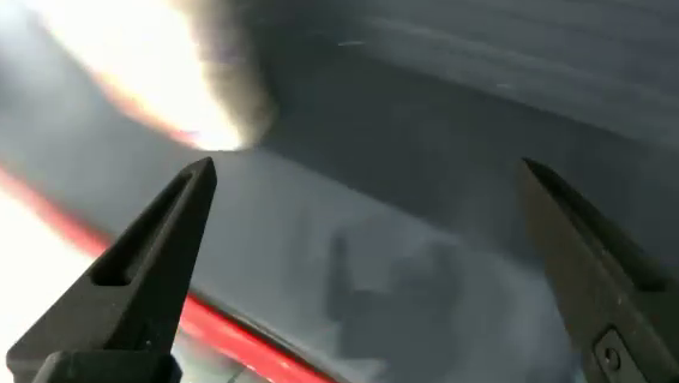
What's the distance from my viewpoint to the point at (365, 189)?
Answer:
The depth is 13.9 in.
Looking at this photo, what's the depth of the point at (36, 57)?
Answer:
Close to 19.2 in.
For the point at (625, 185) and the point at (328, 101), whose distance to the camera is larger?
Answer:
The point at (328, 101) is further.
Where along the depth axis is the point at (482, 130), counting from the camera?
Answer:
14.9 in or so.
